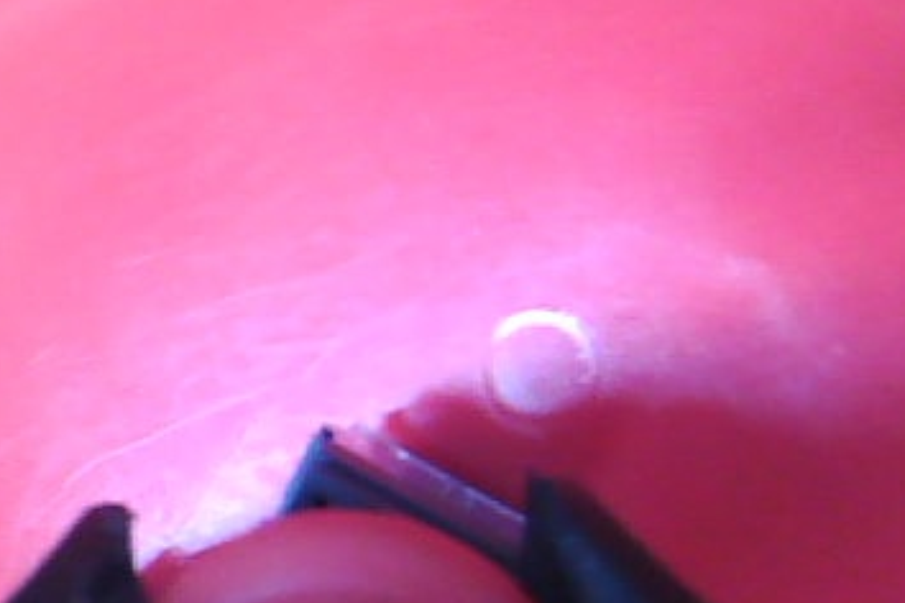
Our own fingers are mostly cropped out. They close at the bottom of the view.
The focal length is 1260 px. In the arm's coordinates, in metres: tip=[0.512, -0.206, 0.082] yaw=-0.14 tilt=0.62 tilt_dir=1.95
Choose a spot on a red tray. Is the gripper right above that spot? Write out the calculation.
Red tray: pixel (98, 98)
Going straight down, the gripper lands at: (352, 591)
Offset right in the image ≈ -0.059 m
Offset up in the image ≈ 0.069 m
Image right, in the arm's axes = (cos(yaw), sin(yaw)) = (cos(-0.14), sin(-0.14)) = (0.990, -0.140)
Image up, in the arm's axes = (-sin(yaw), cos(yaw)) = (0.140, 0.990)
Move = offset right × image right + offset up × image up = -0.059 × (0.990, -0.140) + 0.069 × (0.140, 0.990) = (-0.049, 0.077) m
New position = tip + move = (0.512, -0.206) + (-0.049, 0.077) = (0.463, -0.129) m
Distance to move = √((-0.049)² + 0.077²) = 0.091 m
Lined up (within 0.02 m)? 0.091 ≥ 0.02, so no
